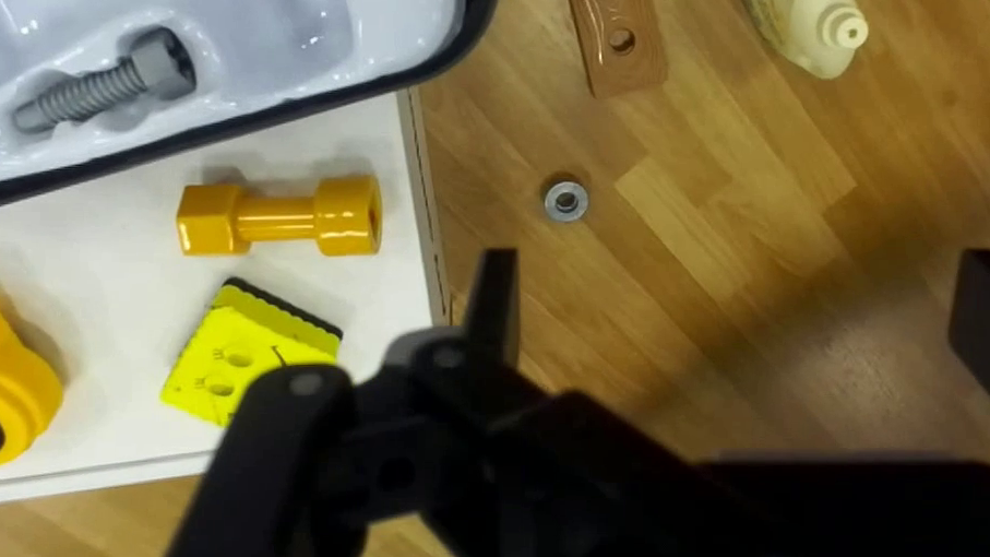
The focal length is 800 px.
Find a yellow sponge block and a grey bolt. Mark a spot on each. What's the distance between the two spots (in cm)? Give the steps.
Yellow sponge block: pixel (241, 353), depth ≈ 31.4 cm
Grey bolt: pixel (111, 81), depth ≈ 23.8 cm
Offset in the image plane ≈ 9.7 cm
Depth offset = 31.4 − 23.8 = 7.6 cm
Straight-line distance = √(offset in the image plane² + depth offset²) = √(9.7² + 7.6²) = 12.3 cm
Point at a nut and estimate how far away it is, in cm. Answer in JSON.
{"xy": [565, 202], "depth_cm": 45.5}
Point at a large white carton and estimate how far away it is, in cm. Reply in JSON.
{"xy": [111, 221], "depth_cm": 30.3}
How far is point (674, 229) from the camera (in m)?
0.472
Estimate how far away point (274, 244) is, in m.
0.319
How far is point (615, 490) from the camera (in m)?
0.082
